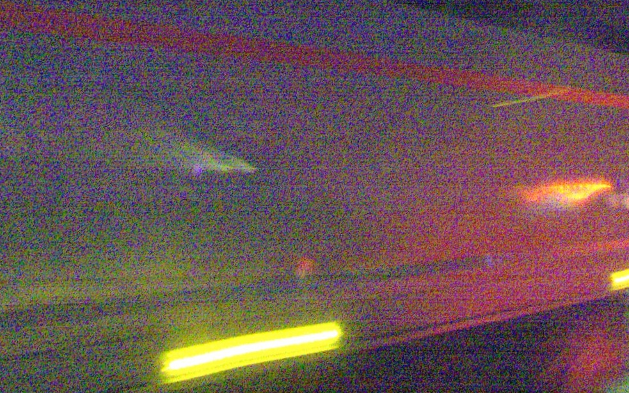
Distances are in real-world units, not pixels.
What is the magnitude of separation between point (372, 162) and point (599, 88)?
5.44 feet

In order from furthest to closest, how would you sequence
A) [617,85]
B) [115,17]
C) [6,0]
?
[617,85], [115,17], [6,0]

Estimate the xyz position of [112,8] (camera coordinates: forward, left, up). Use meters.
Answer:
(2.03, 0.60, 0.55)

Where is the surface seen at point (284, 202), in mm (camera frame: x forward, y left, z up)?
(2364, 102, -18)

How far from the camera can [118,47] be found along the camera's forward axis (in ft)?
6.72

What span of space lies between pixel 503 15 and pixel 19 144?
2.11 meters

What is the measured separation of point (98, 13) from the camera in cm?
200

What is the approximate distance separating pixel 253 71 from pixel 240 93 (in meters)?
0.09

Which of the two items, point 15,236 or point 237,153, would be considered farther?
point 237,153

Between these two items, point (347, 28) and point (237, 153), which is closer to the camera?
point (237, 153)

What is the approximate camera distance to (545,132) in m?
3.13

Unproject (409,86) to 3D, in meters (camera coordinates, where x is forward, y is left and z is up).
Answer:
(2.67, -0.41, 0.46)

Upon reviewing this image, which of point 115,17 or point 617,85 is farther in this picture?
point 617,85

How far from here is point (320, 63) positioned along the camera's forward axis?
241cm

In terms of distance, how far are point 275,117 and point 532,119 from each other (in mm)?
1439

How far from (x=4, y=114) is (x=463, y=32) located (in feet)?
6.10

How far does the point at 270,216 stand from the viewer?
7.60 feet

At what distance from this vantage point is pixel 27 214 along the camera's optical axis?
1.93 meters

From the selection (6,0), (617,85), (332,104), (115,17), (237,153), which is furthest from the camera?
(617,85)

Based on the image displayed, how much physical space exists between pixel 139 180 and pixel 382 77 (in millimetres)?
1028

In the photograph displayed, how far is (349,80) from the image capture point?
99.0 inches

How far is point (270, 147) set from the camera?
2320 mm

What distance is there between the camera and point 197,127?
2.18 m
